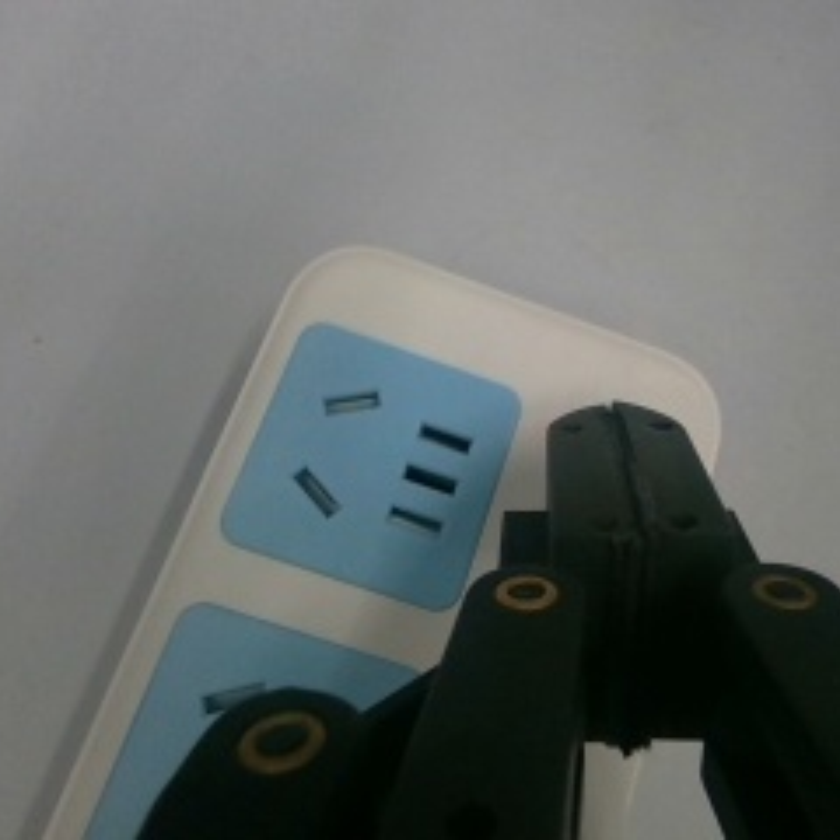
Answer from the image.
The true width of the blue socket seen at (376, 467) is 3 cm.
